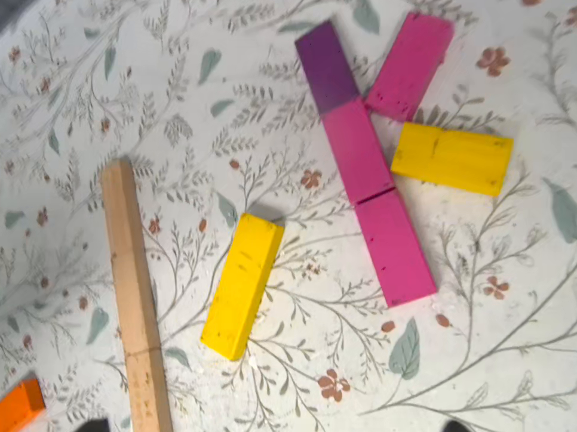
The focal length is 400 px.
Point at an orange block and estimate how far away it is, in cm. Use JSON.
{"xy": [5, 419], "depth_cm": 35.8}
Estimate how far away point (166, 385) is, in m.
0.307
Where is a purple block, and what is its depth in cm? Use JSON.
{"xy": [325, 65], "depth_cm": 27.3}
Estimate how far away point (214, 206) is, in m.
0.313
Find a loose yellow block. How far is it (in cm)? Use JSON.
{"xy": [241, 285], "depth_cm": 27.6}
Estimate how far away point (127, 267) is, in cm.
32.3
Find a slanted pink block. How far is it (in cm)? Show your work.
Location: (410, 65)
Edge pixels: (387, 55), (433, 77)
Size in the image = sqrt((433 - 387)^2 + (77 - 55)^2) = 51 px
Physical size: about 3.1 cm
Distance from the camera = focal length * physical size / size in the image = 400 * 3.1 / 51 = 24.3 cm
